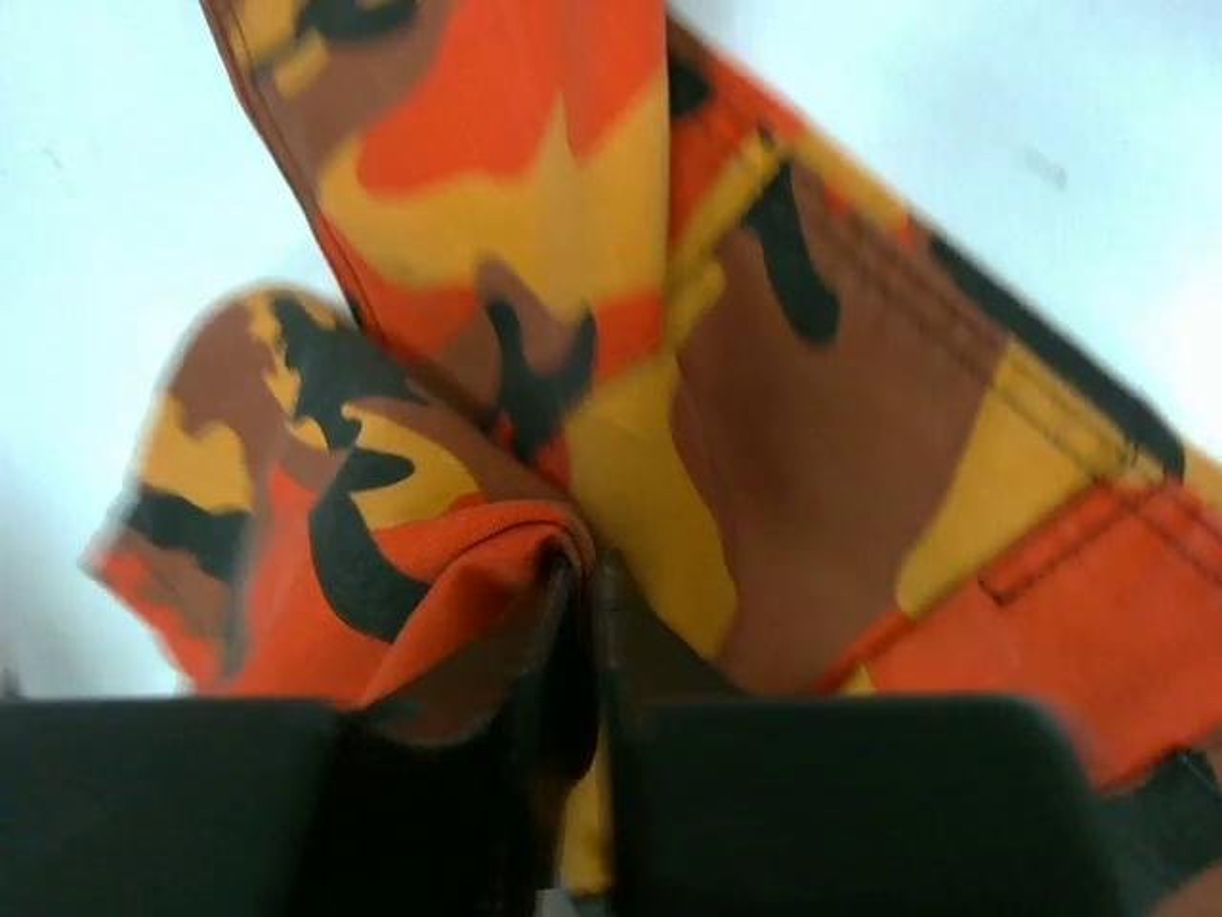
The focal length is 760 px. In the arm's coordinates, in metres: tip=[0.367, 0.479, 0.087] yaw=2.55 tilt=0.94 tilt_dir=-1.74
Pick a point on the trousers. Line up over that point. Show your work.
Trousers: at (478, 554)
Spot straight below the gripper: (634, 547)
Gap right in the image ≈ -0.019 m
Gap up in the image ≈ 0.002 m
Image right, in the arm's axes = (cos(yaw), sin(yaw)) = (cos(2.55), sin(2.55)) = (-0.830, 0.558)
Image up, in the arm's axes = (-sin(yaw), cos(yaw)) = (-0.558, -0.830)
Move = gap right * image right + gap up * image up = -0.019 * (-0.830, 0.558) + 0.002 * (-0.558, -0.830) = (0.015, -0.012) m
New position = tip + move = (0.367, 0.479) + (0.015, -0.012) = (0.382, 0.467) m
Length of the move = sqrt(0.015^2 + (-0.012)^2) = 0.019 m
Lined up before the move (within 0.02 m)? 0.019 < 0.02, so yes
